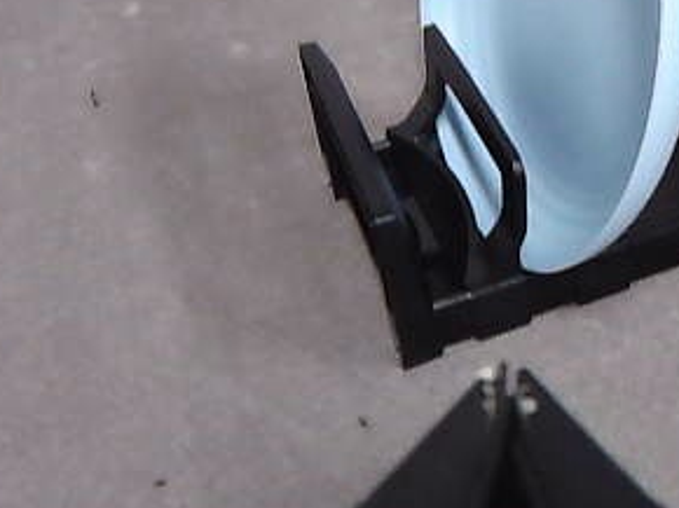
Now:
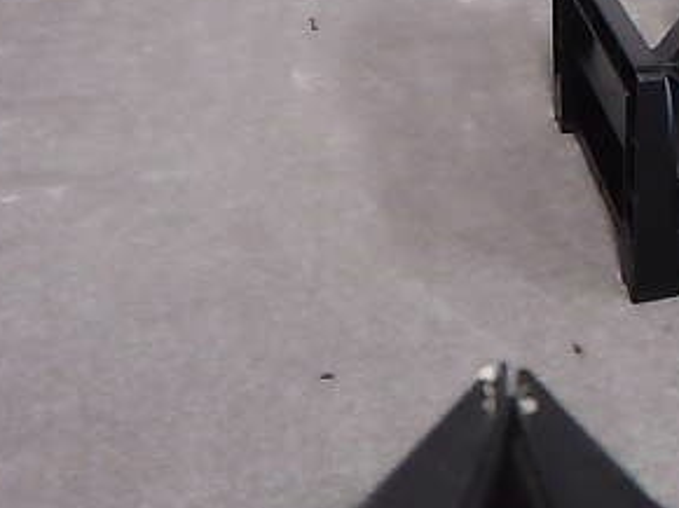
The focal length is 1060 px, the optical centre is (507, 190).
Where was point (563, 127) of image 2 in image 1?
[336, 193]
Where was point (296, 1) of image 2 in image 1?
[74, 71]
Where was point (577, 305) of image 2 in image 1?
[360, 379]
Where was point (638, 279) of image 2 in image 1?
[405, 352]
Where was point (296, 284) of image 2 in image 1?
[122, 395]
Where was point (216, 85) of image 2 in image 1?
[14, 185]
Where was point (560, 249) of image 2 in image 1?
[343, 324]
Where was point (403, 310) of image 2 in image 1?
[217, 406]
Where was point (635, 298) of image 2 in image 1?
[407, 364]
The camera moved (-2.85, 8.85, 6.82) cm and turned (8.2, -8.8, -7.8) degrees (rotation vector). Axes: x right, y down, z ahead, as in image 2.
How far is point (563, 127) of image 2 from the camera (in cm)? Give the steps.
In image 1: (336, 193)
Lens distortion: small
Corrected for the turn = (336, 193) rotated by (-8.2, 8.8, 7.8) degrees = (490, 332)
Parallax in y = 332 - 127 = 205 px
Pixels from centre = 332 - 190 = 142 px
Depth = (focal length × move down - pixels from centre × move ahead) / parallax = (1060 × 8.85 - 142 × 6.82) / 205 = (9381 - 968.44) / 205 = 8412.56 / 205 = 41.0 cm
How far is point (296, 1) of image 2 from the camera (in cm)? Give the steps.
In image 1: (74, 71)
Lens distortion: small
Corrected for the turn = (74, 71) rotated by (-8.2, 8.8, 7.8) degrees = (265, 181)
Parallax in y = 181 - 1 = 180 px
Pixels from centre = 181 - 190 = -9 px
Depth = (focal length × move down - pixels from centre × move ahead) / parallax = (1060 × 8.85 - (-9) × 6.82) / 180 = (9381 - (-61.38)) / 180 = 9442.38 / 180 = 52.5 cm
